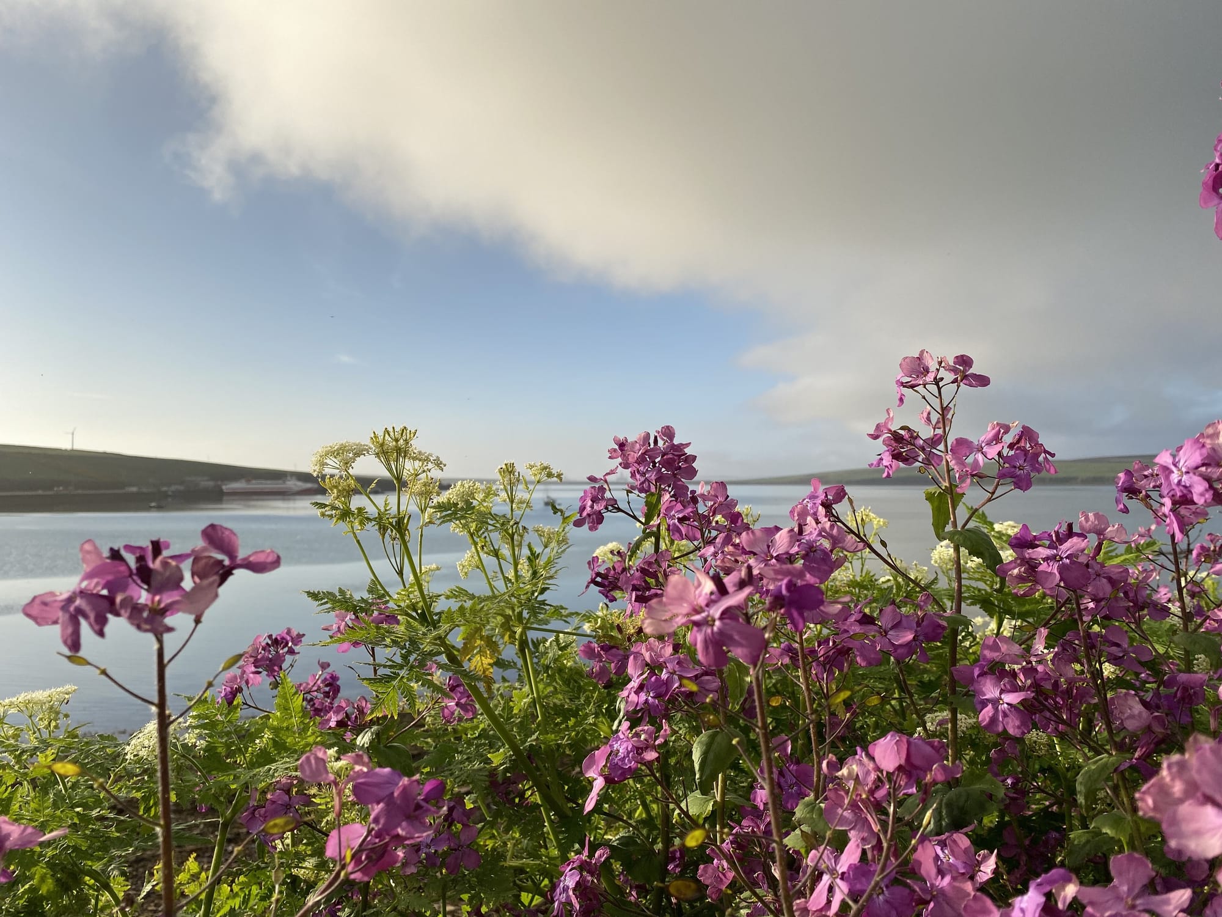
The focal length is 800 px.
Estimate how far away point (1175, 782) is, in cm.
17.3
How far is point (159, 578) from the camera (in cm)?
19.7
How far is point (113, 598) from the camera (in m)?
0.195
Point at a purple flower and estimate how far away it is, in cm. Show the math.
Location: (144, 585)
Endpoints: (27, 615), (274, 551)
Apparent span = √((274 - 27)² + (615 - 551)²) = 255 px
Real span ≈ 6.3 cm
Distance from the camera = focal length · real span / apparent span = 800 · 6.3 / 255 = 19.8 cm
